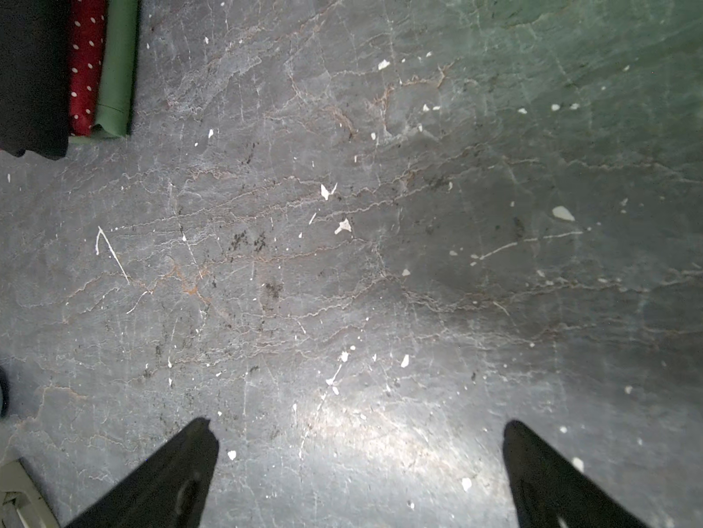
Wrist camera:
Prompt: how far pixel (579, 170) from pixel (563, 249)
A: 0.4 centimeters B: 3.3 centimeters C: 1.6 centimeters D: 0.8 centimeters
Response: B: 3.3 centimeters

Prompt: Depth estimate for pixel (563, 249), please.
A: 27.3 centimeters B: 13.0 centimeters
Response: B: 13.0 centimeters

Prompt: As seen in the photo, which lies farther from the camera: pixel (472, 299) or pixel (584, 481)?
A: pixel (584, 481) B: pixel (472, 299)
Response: B: pixel (472, 299)

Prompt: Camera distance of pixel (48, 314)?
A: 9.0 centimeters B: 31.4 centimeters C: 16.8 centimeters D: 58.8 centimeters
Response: B: 31.4 centimeters

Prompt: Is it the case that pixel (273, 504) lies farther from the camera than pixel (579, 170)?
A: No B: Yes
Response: B: Yes

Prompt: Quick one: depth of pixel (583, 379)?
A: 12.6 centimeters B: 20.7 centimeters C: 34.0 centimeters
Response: A: 12.6 centimeters

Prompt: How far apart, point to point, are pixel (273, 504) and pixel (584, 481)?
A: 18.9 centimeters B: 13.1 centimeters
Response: A: 18.9 centimeters

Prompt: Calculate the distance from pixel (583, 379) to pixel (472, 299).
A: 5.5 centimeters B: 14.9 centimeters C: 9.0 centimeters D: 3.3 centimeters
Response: A: 5.5 centimeters

